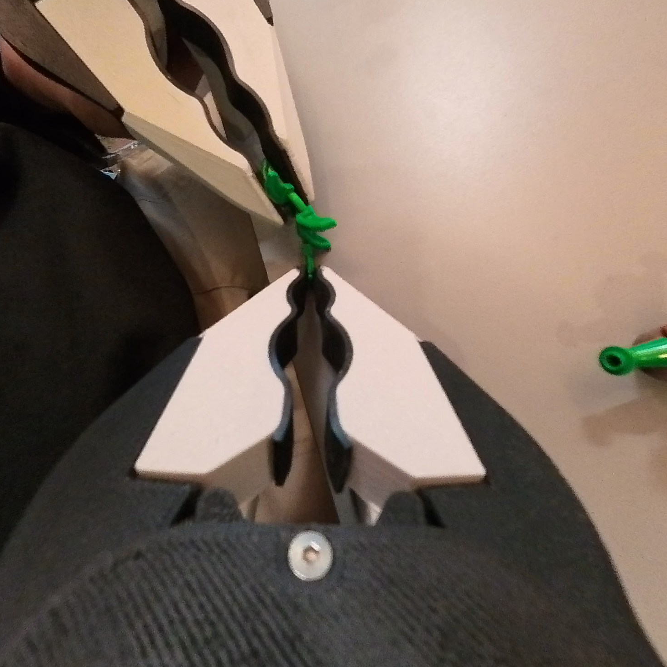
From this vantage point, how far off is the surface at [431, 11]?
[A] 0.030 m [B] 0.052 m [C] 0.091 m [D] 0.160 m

D

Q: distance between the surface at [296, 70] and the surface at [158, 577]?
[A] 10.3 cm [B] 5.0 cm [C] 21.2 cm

C

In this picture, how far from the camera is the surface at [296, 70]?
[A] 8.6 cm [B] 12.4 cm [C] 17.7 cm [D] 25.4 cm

C

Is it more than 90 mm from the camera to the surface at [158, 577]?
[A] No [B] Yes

A

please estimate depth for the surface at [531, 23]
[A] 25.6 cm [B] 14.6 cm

B

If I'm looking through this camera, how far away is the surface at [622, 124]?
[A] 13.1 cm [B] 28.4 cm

A

